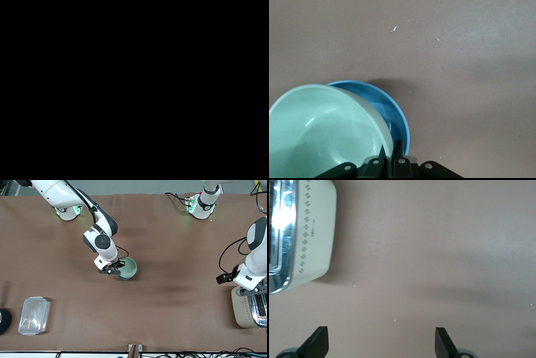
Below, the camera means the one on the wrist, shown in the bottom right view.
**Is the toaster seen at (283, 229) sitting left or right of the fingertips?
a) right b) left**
b

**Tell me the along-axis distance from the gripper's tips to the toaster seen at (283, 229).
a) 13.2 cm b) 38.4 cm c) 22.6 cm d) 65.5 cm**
a

